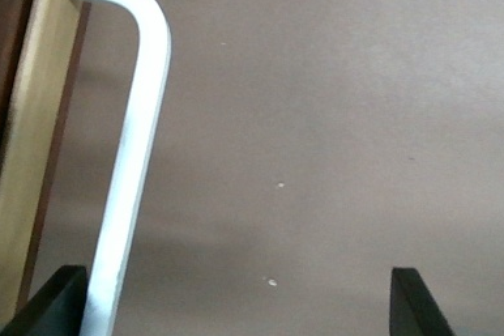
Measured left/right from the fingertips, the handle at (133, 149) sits 2.5 cm left.
